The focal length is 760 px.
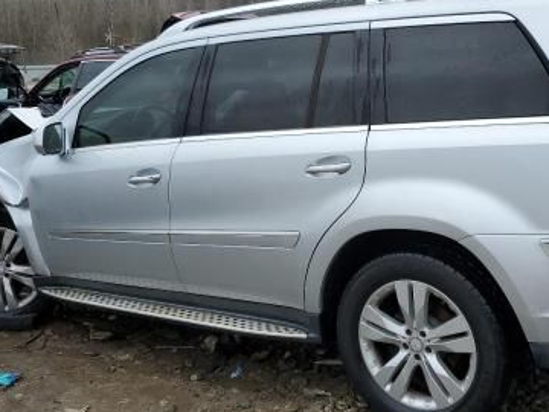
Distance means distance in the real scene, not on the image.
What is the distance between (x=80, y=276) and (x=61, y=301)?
27 cm

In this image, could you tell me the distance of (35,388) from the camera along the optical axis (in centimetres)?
429

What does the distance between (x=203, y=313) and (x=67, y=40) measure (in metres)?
69.6

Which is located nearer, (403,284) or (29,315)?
(403,284)

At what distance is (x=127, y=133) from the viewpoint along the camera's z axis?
424 cm

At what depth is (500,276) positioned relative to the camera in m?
2.82

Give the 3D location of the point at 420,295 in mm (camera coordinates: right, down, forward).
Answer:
(594, 365, 3072)

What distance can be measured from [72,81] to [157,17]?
220ft

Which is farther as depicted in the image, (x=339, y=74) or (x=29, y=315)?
(x=29, y=315)

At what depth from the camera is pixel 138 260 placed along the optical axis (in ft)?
13.7

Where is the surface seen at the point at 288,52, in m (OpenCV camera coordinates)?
(0.07, -0.71, 3.57)

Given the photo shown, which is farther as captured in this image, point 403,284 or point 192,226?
point 192,226

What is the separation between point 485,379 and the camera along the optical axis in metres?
2.95

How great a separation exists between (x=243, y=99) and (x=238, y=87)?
0.25 feet

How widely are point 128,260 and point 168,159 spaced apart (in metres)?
0.66

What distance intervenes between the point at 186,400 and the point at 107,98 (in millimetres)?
1710

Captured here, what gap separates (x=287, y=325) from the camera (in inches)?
140

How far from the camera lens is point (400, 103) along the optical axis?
123 inches

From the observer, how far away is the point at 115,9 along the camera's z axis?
7496 cm

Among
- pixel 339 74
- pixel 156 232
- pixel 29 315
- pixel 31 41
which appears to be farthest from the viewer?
pixel 31 41

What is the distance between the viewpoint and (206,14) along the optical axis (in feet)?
13.4

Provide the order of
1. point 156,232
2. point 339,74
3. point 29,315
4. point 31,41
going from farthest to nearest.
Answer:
point 31,41 > point 29,315 > point 156,232 > point 339,74

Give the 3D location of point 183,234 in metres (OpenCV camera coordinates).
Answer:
(-0.45, 0.14, 3.87)
